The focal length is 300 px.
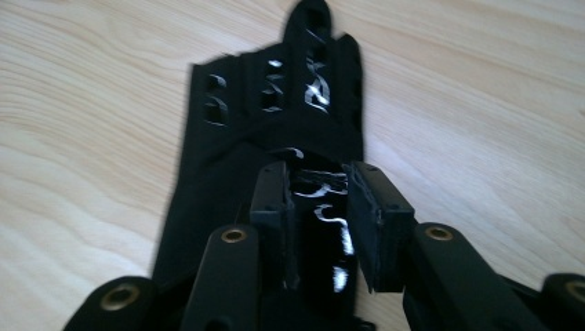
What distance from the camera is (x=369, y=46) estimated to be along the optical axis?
179mm

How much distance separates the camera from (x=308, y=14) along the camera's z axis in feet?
0.568

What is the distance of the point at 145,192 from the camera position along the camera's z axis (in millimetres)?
172

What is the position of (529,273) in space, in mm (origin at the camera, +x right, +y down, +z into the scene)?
(106, 48, 132)

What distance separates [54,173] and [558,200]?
0.277m

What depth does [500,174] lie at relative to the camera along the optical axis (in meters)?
0.147

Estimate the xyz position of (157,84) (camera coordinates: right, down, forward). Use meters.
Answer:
(-0.087, -0.052, 0.194)

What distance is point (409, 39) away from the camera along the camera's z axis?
0.580 feet

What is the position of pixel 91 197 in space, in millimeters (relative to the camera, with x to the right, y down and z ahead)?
(-118, 19, 176)

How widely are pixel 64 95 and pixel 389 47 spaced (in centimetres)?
21.7

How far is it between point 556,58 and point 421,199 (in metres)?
0.108

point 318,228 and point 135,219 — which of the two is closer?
point 318,228

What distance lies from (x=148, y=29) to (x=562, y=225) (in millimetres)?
268

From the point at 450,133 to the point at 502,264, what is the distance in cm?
6.7

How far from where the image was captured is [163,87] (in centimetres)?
19.3

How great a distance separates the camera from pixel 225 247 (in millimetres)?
66

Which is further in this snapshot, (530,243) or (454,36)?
(454,36)

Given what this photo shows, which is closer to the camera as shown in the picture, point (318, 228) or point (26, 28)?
point (318, 228)

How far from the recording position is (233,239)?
7.1cm

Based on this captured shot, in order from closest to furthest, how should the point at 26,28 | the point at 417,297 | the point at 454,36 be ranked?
the point at 417,297 < the point at 454,36 < the point at 26,28

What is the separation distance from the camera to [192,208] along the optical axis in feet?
0.446

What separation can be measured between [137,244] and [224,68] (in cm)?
10.8

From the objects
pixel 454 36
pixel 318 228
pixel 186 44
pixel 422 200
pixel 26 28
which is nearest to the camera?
pixel 318 228
